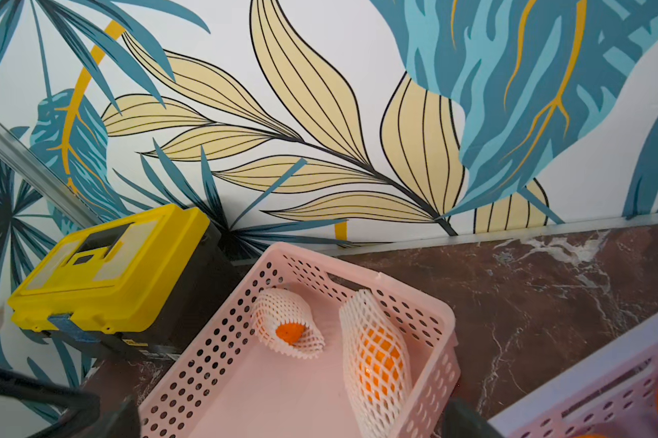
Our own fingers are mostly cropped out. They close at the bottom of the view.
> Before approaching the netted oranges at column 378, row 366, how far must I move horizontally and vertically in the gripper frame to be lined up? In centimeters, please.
7.9 cm to the right; 15.1 cm down.
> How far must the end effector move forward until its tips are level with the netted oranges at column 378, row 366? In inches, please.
6.1 in.
